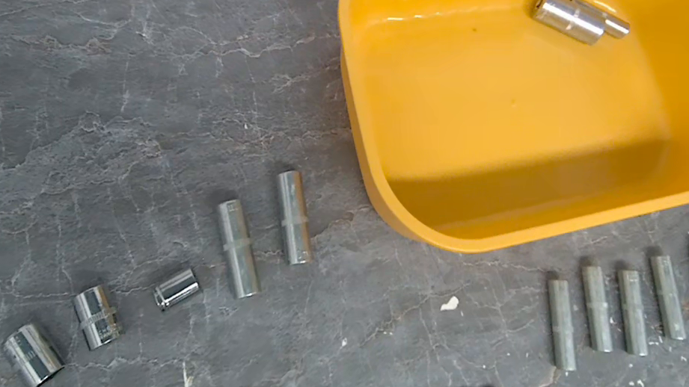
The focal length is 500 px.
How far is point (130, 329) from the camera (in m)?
0.255
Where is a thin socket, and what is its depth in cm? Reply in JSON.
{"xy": [230, 211], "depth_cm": 26.9}
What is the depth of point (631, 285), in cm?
30.9
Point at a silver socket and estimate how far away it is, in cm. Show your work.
Position in the image: (31, 351)
Endpoints: (15, 330), (48, 378)
Span in the image = √((48 − 15)² + (378 − 330)²) = 58 px
Real span ≈ 2.6 cm
Depth = focal length × real span ÷ span in the image = 500 × 2.6 ÷ 58 = 22.4 cm
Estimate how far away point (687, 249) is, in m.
0.335
